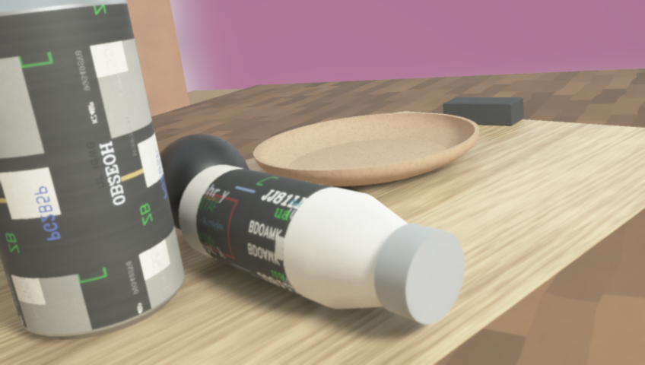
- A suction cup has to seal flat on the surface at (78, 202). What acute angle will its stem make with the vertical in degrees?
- 90°
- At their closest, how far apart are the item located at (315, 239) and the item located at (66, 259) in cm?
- 0.5 centimeters
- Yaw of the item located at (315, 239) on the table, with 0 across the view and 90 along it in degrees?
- 48°
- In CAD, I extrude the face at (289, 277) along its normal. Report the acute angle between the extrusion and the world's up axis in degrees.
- 77°
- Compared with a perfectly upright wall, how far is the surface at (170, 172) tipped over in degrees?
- 29°
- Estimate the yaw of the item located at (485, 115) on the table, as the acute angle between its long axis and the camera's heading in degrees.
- 49°
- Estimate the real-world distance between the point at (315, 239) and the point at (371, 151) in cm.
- 22.7 centimeters
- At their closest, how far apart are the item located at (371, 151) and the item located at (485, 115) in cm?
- 3.9 centimeters
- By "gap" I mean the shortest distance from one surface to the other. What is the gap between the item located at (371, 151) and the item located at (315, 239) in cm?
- 5.3 centimeters
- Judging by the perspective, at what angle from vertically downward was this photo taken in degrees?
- 73°
